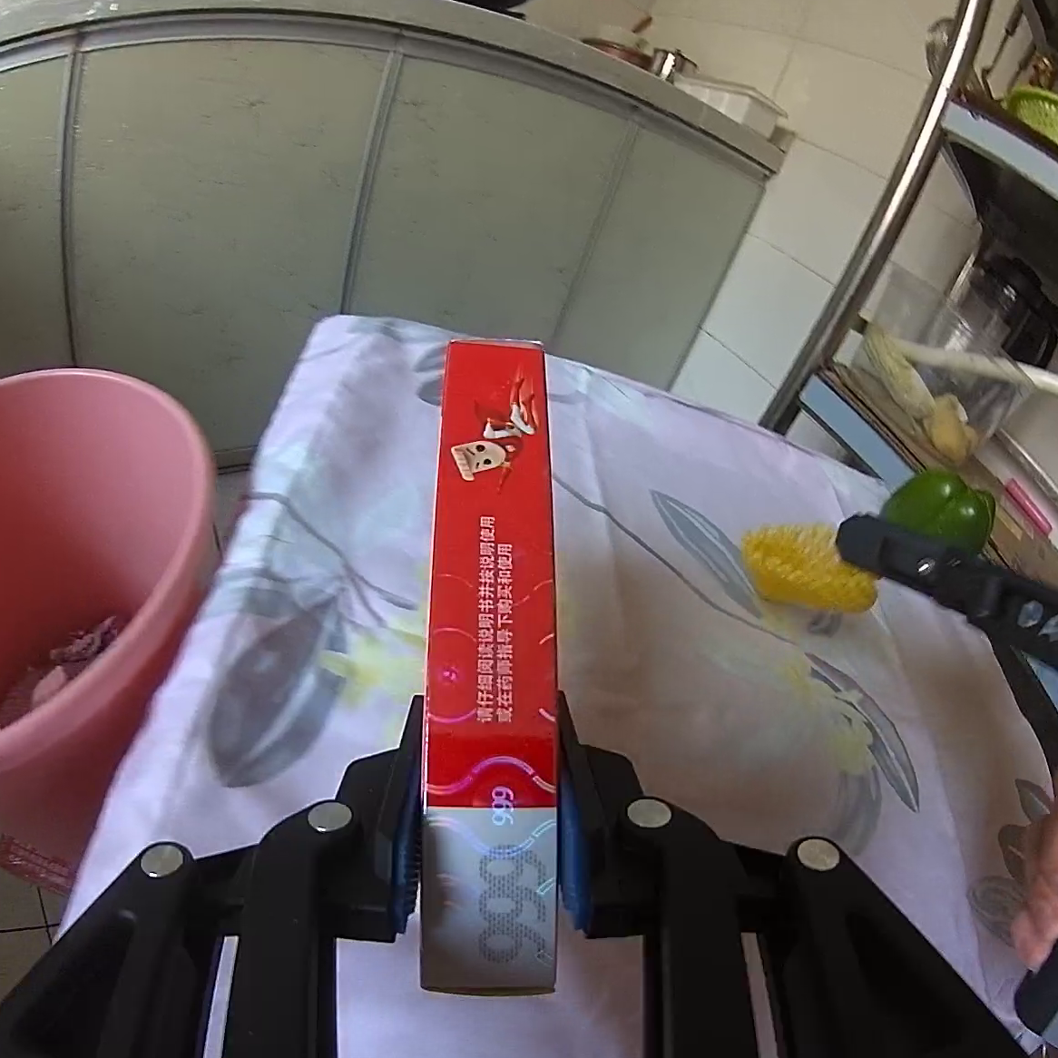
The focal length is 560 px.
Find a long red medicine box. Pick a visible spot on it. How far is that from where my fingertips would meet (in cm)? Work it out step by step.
Where the fingertips would meet: pixel (489, 717), depth ≈ 13.1 cm
Long red medicine box: pixel (486, 895), depth ≈ 8.3 cm
Forward = object depth - fingertip depth = 8.3 - 13.1 = -4.8 cm
Right of the fingertips ≈ 0.0 cm
Down from the fingertips ≈ 2.0 cm
Straight-line distance = sqrt(forward^2 + right^2 + down^2) = sqrt((-4.8)^2 + 0.0^2 + 2.0^2) = 5.2 cm
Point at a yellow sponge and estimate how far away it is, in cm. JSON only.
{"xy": [794, 563], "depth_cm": 19.0}
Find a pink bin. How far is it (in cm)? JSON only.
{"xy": [43, 506], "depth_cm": 25.4}
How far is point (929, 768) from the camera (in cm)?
21.9
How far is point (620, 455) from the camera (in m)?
0.312
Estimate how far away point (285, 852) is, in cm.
6.8
